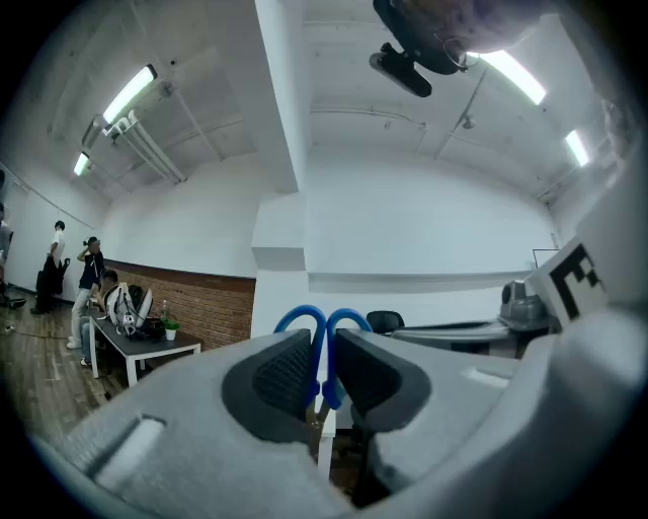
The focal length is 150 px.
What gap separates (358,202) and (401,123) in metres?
1.19

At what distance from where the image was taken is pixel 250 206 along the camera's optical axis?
4.880 ft

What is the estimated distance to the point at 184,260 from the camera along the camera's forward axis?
132.9 centimetres

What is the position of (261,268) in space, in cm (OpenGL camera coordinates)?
(-51.9, -10.1, -121.1)

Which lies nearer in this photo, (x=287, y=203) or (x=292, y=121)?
(x=292, y=121)

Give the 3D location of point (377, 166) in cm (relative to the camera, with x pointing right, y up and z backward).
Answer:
(61.4, 103.6, -157.1)

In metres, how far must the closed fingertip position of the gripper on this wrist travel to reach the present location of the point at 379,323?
1.23

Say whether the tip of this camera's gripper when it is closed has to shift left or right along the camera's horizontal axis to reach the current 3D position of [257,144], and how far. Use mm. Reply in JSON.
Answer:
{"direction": "left", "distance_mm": 440}

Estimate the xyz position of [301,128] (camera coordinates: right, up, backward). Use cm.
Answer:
(-20.8, 115.7, -113.5)

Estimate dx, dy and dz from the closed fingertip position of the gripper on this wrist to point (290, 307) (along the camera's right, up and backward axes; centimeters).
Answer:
(-26.8, -34.2, -100.4)

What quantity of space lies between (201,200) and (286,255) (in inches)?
59.83

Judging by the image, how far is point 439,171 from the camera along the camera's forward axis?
1579mm

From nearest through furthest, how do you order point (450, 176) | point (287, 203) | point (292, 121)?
point (292, 121) → point (287, 203) → point (450, 176)

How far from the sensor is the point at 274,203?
4.024 feet

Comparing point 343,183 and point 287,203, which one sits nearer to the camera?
point 287,203

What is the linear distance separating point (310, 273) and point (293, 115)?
1215 mm

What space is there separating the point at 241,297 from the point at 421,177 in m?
2.39

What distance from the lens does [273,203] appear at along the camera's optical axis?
1.23 meters

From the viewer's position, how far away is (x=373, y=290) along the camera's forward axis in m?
1.31

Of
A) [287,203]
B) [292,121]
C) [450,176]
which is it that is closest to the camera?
[292,121]

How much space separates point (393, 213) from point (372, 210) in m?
0.21

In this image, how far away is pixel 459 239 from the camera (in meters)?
1.27

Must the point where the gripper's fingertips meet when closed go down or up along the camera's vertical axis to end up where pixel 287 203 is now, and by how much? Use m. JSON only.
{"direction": "up", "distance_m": 0.496}

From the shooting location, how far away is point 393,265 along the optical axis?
1215 mm

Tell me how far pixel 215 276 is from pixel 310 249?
1.08 m

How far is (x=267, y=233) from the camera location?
3.723ft

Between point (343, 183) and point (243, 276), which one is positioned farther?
point (343, 183)
